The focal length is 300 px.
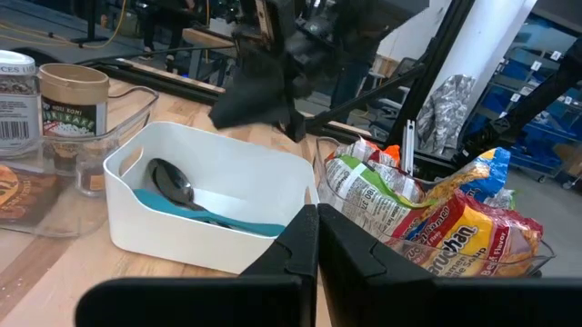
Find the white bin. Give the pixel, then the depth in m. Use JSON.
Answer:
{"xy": [182, 238], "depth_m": 0.269}

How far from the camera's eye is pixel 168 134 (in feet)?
1.180

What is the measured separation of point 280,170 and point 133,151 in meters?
0.173

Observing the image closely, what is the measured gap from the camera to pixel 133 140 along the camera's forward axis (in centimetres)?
30.0

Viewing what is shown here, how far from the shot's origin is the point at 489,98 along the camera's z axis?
4.076 meters

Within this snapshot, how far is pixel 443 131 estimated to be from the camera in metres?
2.315

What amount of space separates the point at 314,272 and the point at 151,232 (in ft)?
0.816

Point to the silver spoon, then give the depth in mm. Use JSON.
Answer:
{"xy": [171, 182], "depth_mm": 351}

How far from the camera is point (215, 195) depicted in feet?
1.302

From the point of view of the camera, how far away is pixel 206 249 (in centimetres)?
27.7

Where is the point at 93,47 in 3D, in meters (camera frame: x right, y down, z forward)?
(-2.752, -1.639, 4.011)

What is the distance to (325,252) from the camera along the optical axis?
8.8 centimetres

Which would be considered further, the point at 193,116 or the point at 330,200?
the point at 193,116

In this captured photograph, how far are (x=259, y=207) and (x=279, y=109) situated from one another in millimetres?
154

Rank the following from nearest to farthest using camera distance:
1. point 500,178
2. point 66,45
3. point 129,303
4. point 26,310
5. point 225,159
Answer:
1. point 129,303
2. point 26,310
3. point 500,178
4. point 225,159
5. point 66,45

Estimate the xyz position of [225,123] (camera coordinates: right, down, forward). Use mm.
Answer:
(-66, -43, 289)

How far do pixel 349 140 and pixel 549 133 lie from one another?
475.4cm

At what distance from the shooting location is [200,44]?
1944 mm

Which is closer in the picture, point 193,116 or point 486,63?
point 193,116
